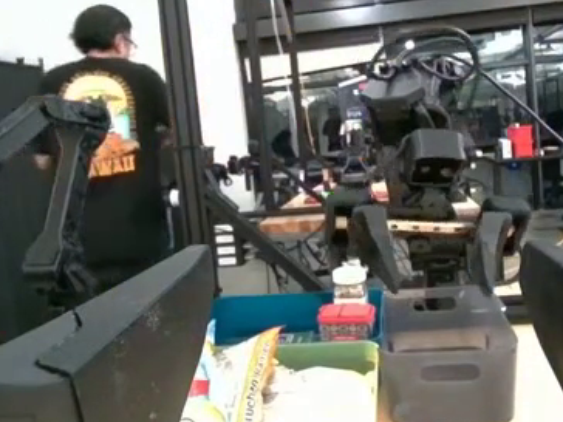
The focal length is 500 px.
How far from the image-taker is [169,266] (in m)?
0.098

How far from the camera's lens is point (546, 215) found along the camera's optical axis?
14.234 ft

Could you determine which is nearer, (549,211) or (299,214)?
(299,214)

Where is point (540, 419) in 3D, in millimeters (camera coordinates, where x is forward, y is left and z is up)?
(478, -254, -205)

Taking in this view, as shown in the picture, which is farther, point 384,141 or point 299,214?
point 299,214

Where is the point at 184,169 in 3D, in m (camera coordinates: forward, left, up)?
(0.768, 0.142, 0.063)

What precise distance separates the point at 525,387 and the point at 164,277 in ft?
1.839

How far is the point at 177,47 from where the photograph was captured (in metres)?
0.765

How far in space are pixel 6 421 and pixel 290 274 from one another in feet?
2.445

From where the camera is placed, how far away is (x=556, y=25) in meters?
4.036

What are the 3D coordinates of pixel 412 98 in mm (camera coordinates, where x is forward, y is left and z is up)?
(461, -123, 106)

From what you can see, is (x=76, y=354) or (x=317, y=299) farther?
(x=317, y=299)

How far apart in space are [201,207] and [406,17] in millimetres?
4081

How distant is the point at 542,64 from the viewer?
13.502ft

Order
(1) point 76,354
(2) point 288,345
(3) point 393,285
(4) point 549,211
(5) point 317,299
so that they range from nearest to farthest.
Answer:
(1) point 76,354, (3) point 393,285, (2) point 288,345, (5) point 317,299, (4) point 549,211

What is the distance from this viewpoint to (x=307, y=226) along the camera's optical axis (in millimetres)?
1833

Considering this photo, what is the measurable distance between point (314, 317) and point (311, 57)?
4.102m

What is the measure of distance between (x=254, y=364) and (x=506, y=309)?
1.429 ft

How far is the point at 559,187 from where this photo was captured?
170.81 inches

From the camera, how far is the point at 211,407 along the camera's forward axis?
43.1cm

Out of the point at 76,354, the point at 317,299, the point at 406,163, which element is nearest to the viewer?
the point at 76,354

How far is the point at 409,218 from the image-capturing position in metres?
0.458

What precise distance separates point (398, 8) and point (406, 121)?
4.263m
